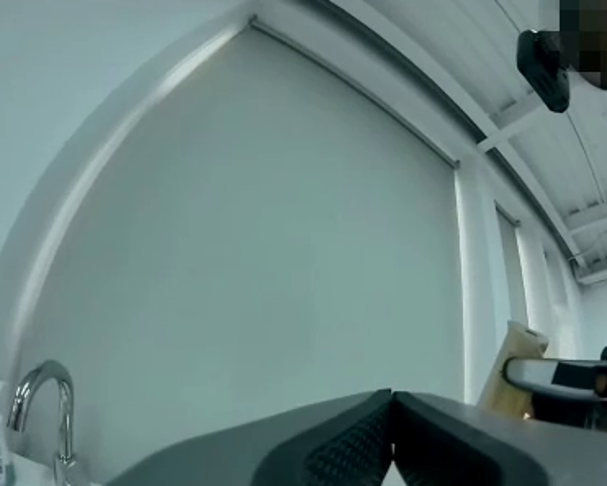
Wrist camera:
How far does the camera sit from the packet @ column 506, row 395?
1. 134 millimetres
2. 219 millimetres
1
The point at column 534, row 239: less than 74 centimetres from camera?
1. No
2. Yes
1
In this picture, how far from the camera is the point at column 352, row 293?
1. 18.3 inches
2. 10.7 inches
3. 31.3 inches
3
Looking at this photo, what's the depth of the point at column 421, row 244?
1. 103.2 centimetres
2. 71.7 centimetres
1
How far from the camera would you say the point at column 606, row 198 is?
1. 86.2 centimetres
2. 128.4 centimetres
2
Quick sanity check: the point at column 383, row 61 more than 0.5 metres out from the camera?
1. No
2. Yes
2
